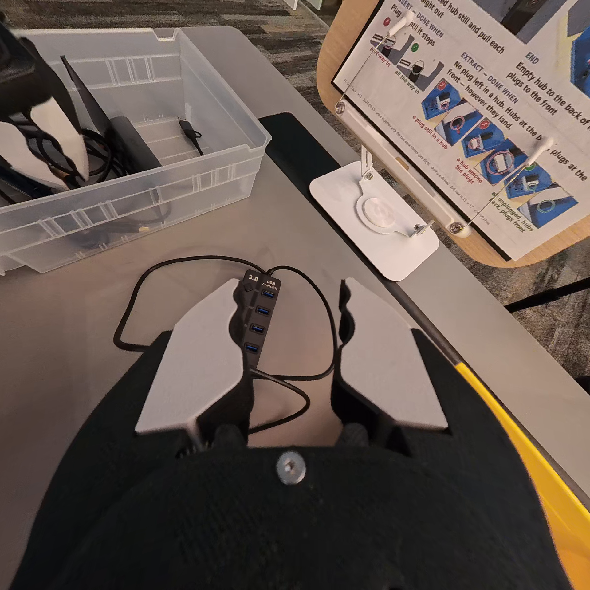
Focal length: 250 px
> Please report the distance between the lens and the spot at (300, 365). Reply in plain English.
That's 11.9 inches.
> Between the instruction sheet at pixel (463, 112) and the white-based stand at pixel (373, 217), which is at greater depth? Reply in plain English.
the white-based stand
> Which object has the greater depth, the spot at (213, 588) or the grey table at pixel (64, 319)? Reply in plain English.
The grey table at pixel (64, 319), it's more distant.
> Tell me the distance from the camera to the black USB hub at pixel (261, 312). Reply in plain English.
Depth: 11.3 inches.
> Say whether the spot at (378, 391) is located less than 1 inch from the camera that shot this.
No
